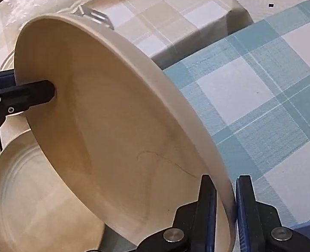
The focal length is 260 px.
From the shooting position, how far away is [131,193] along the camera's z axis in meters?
0.191

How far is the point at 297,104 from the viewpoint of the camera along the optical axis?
0.299 metres

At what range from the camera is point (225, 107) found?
31.7cm

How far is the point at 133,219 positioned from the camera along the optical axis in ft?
0.642

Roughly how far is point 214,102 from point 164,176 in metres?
0.179

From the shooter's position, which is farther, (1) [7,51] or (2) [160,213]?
(1) [7,51]

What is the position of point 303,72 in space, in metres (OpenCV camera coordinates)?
(0.203, -0.075, 0.315)

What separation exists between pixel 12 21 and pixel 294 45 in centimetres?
62.9

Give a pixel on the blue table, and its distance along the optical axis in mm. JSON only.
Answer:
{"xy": [297, 89], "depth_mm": 307}

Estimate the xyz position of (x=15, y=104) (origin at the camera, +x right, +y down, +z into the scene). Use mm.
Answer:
(-109, -14, 181)

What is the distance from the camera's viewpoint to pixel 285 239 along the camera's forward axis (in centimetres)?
6.8

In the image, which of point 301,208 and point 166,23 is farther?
point 166,23

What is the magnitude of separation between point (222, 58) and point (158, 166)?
23.0 cm

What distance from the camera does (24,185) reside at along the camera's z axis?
1.076 ft

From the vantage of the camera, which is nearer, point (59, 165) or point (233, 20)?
point (59, 165)

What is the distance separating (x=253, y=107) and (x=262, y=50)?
0.093 metres

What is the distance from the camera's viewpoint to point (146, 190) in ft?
0.590

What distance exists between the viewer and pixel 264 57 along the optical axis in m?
0.334
